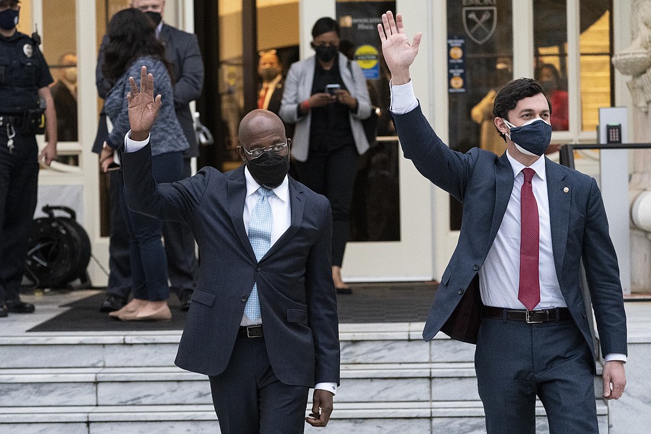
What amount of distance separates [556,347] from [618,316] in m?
0.37

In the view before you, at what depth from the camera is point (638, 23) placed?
1466 centimetres

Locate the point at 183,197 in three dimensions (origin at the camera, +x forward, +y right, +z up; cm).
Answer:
(709, -53, 7)

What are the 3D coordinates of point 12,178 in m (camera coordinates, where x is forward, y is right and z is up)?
(13.70, -2.25, 0.27)

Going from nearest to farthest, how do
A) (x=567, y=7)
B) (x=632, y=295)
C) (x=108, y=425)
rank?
(x=108, y=425) < (x=632, y=295) < (x=567, y=7)

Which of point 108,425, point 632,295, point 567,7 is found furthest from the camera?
point 567,7

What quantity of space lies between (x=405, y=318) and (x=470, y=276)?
557cm

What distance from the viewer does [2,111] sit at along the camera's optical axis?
13430 mm

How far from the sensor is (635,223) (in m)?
13.0

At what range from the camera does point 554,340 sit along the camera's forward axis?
23.1ft

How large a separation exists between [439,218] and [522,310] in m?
9.70

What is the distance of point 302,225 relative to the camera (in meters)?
7.00

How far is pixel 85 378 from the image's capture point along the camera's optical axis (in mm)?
11070

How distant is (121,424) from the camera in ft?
35.1

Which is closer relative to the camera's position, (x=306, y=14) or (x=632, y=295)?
(x=632, y=295)

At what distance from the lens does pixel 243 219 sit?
6.99 metres

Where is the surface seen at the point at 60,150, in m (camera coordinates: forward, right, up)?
(16.94, -2.35, 0.59)

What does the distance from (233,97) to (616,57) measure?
18.4ft

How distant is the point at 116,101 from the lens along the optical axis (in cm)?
1185

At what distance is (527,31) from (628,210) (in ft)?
12.9

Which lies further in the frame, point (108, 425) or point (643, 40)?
point (643, 40)

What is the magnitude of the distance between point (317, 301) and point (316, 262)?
0.49 ft

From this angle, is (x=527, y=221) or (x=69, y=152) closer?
(x=527, y=221)
